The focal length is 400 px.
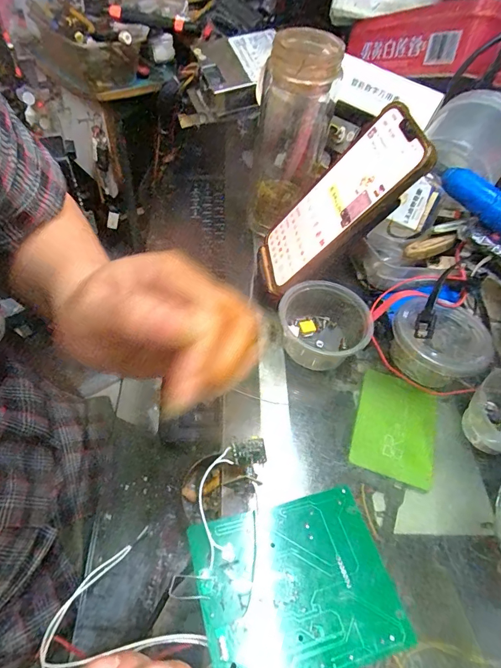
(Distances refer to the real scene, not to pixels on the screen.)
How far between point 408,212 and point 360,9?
0.962 ft

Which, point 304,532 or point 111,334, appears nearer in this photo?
point 111,334

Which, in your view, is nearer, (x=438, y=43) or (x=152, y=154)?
(x=438, y=43)

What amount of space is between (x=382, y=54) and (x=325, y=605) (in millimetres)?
552

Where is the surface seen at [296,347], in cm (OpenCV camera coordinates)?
(4.0, 1.3, 35.2)

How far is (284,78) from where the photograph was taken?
32.4 cm

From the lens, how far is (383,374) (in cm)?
39.6

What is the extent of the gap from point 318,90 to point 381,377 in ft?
0.852

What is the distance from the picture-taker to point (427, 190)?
0.358 m

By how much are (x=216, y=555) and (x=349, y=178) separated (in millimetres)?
298

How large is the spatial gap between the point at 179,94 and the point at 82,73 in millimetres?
153

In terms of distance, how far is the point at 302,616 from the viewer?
223mm

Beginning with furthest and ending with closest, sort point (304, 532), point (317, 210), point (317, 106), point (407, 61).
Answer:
point (407, 61) → point (317, 106) → point (317, 210) → point (304, 532)

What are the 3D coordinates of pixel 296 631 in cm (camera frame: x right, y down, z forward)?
(2.5, 16.6, 21.9)

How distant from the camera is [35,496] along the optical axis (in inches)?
13.27

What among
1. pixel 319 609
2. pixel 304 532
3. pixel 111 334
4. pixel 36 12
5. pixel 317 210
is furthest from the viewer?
pixel 36 12

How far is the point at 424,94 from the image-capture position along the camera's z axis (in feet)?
1.307

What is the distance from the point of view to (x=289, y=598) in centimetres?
22.8

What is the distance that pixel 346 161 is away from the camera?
1.132 feet

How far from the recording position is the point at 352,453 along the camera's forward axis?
1.116ft

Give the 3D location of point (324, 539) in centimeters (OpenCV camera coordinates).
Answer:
(4.7, 13.1, 25.2)

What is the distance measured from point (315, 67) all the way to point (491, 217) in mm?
195

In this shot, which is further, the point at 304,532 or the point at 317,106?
the point at 317,106
